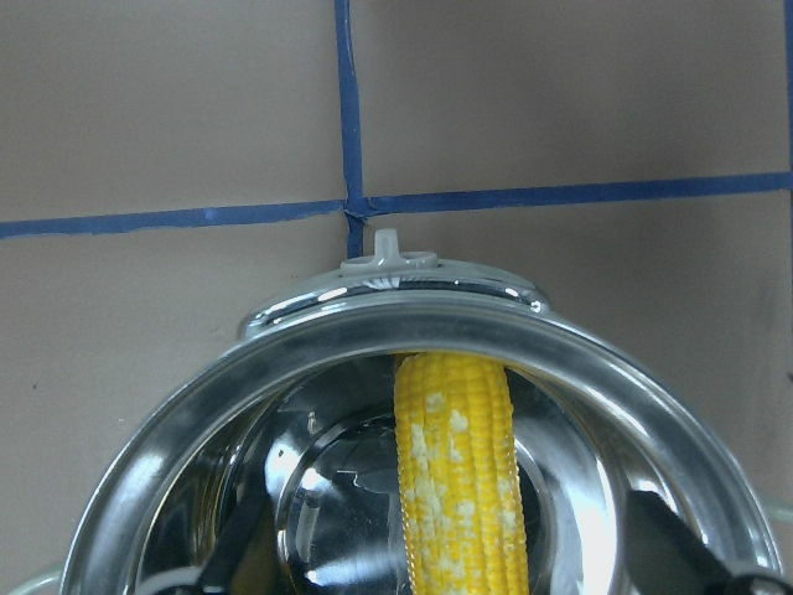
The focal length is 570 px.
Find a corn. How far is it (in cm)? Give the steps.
Location: (452, 408)
Opposite edges: (400, 481), (515, 469)
Size in pixels = sqrt((515 - 400)**2 + (481 - 469)**2) = 116 px
Real size ~ 4.6 cm
Distance = focal length * real size / size in pixels = 570 * 4.6 / 116 = 22.6 cm
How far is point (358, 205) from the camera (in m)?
0.312
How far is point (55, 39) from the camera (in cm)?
30.9
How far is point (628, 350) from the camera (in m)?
0.315
